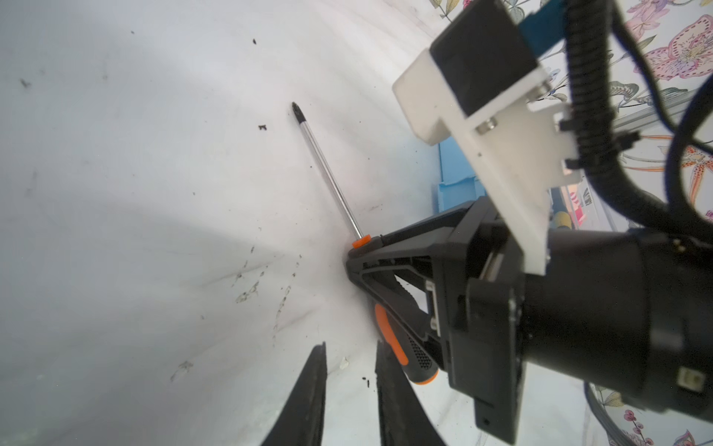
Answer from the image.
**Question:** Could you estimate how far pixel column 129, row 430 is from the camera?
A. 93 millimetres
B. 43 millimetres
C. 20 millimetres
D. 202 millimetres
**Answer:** A.

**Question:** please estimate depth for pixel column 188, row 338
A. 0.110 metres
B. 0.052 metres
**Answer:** A.

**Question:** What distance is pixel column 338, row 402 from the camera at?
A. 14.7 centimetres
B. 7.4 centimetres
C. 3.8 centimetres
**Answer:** A.

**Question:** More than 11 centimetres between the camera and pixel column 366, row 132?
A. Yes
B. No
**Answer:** A.

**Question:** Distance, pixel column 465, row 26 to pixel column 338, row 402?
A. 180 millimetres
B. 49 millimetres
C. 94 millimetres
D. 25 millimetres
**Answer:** A.

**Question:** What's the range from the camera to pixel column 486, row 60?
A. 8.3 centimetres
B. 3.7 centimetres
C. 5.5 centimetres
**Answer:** A.

